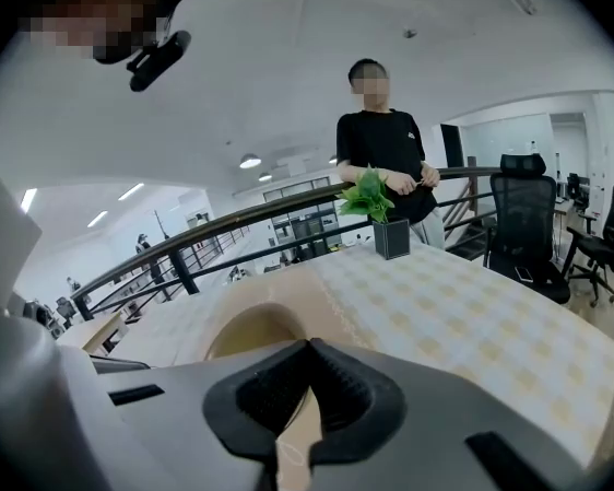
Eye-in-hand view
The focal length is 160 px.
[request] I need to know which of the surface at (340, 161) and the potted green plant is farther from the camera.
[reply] surface at (340, 161)
